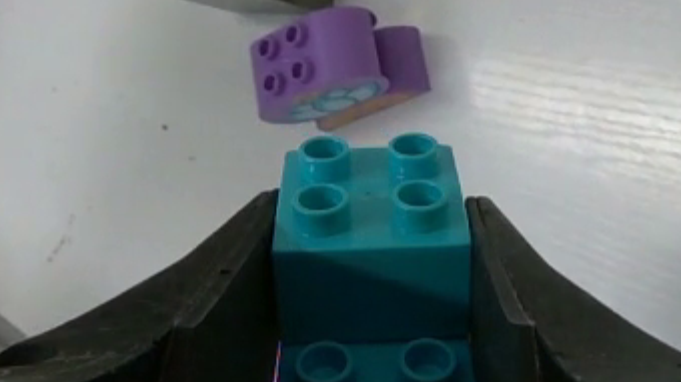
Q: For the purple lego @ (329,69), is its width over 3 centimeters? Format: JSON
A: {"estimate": true}
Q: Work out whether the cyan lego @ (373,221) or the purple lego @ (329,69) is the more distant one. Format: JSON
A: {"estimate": "purple lego"}
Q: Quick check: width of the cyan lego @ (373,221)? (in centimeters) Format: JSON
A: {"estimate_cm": 3.0}
